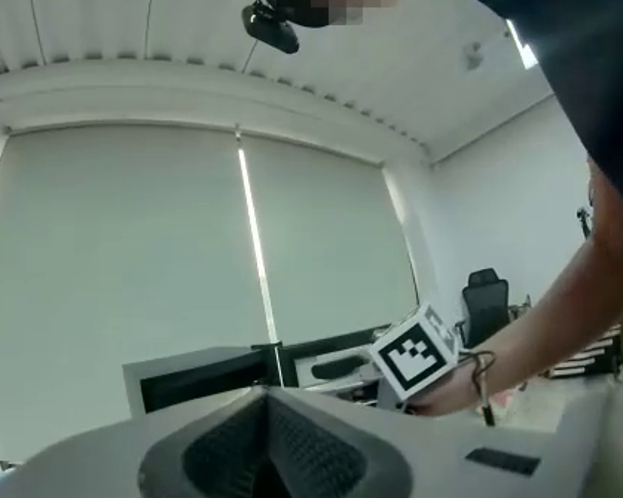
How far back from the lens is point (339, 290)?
2.03 m

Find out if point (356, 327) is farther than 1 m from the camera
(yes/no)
yes

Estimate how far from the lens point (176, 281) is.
1.24 m

